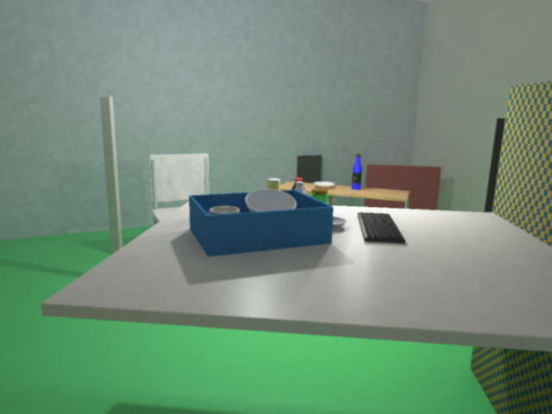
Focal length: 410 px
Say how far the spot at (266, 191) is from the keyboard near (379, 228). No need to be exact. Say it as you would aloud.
Forty-two centimetres

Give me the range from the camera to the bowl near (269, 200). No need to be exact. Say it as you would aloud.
One hundred forty-four centimetres

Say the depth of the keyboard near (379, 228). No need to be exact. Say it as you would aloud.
One hundred forty-five centimetres

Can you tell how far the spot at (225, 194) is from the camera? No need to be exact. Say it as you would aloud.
One hundred forty-seven centimetres

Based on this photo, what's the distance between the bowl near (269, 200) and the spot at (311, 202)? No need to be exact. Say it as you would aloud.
Fifteen centimetres

